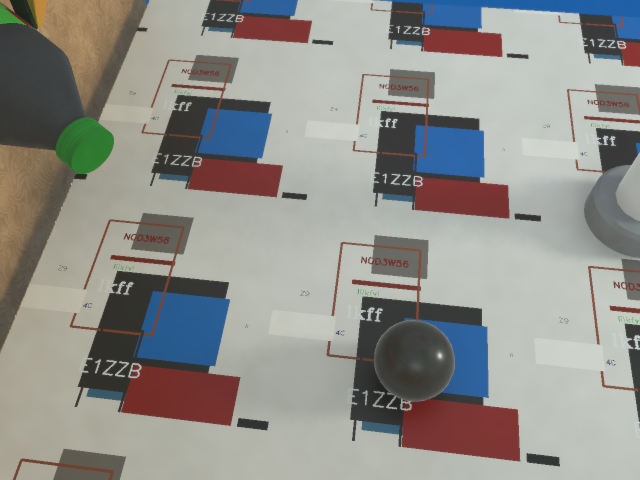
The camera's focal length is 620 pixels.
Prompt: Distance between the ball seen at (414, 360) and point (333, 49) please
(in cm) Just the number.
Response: 44.1

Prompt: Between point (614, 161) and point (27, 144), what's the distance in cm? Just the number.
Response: 57.8

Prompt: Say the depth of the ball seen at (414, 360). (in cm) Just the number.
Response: 48.5

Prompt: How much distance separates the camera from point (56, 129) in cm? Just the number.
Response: 34.4

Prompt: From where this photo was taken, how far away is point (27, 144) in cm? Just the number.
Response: 35.6

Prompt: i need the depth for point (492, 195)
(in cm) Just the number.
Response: 64.8

